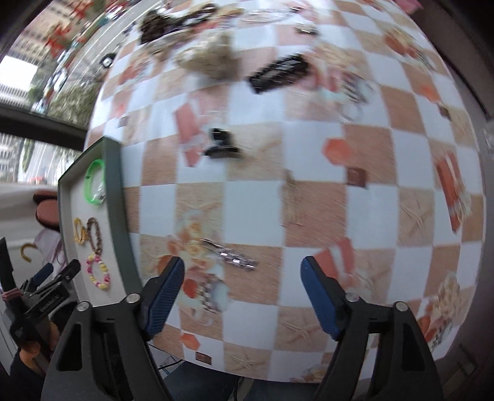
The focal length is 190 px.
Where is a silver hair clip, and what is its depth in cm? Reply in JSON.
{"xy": [228, 255], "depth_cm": 20.2}
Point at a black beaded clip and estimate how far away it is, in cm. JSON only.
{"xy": [283, 71], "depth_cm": 17.7}
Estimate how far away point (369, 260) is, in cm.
16.1
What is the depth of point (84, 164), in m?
0.26
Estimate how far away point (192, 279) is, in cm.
21.5
